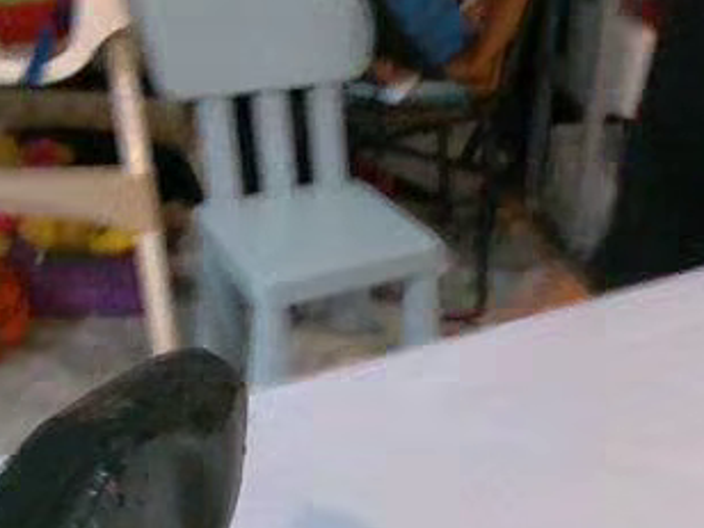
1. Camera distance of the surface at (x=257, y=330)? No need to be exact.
120cm
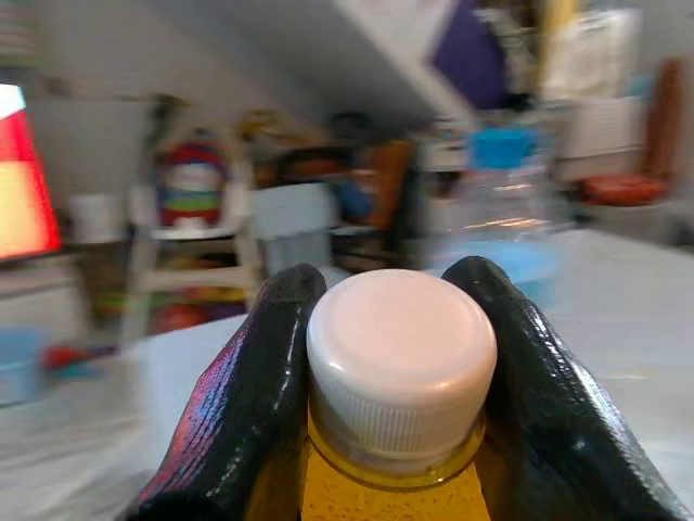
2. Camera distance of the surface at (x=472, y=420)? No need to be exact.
6cm
